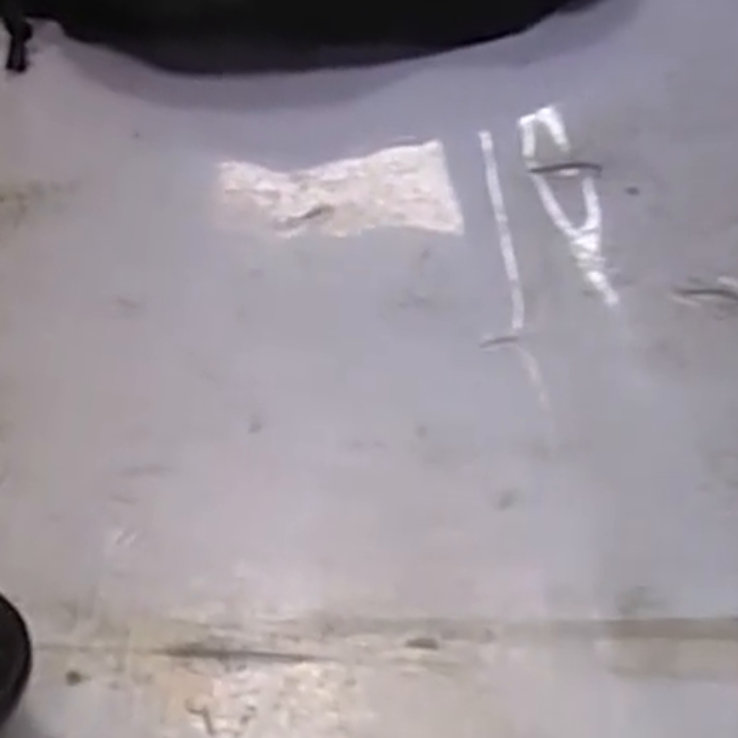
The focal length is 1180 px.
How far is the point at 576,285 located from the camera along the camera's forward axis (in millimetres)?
379

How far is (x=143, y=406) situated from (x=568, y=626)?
0.135m

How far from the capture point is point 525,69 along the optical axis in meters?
0.468

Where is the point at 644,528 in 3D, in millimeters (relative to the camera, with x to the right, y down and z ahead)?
(71, 41, 309)

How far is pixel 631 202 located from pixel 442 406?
4.76 inches

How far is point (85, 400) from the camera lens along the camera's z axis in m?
0.343

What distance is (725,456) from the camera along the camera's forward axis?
0.328 meters

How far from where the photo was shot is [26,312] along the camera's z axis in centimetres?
36.9

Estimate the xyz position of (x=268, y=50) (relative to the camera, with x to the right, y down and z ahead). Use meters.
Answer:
(-0.041, -0.128, 0.468)

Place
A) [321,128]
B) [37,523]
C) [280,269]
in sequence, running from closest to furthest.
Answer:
[37,523]
[280,269]
[321,128]

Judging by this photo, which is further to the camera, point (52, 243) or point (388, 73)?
point (388, 73)

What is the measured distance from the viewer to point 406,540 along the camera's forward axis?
0.309 m

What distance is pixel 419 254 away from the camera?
0.386m

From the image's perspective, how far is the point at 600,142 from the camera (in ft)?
1.399

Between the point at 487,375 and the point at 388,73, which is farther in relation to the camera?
the point at 388,73

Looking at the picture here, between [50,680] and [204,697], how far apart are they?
3.7cm

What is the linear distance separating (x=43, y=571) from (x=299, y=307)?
118mm

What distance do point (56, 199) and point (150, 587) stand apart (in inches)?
6.61

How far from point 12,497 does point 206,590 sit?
0.062 metres

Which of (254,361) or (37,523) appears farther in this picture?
(254,361)

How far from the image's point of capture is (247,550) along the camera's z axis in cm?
30.9

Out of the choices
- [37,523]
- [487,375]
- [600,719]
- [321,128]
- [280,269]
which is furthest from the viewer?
[321,128]

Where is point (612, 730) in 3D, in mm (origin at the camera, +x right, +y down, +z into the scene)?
(55, 81, 272)
